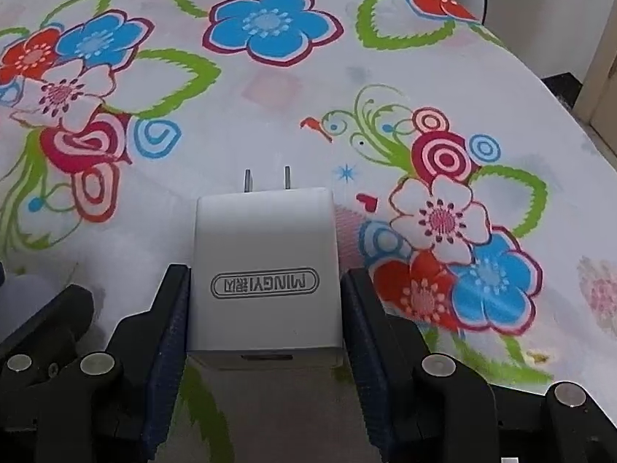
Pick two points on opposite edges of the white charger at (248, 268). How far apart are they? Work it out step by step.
Real span ≈ 3.8 cm
Opposite edges: (192, 270), (338, 266)
Apparent span = √((338 − 192)² + (270 − 266)²) = 146 px
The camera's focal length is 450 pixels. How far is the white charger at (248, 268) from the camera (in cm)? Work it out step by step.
Depth = focal length × real span / apparent span = 450 × 3.8 / 146 = 11.7 cm
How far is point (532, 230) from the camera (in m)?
0.156
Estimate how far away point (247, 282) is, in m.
0.111
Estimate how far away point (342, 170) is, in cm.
18.4
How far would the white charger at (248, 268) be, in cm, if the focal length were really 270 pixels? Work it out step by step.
Depth = focal length × real span / apparent span = 270 × 3.8 / 146 = 7.0 cm
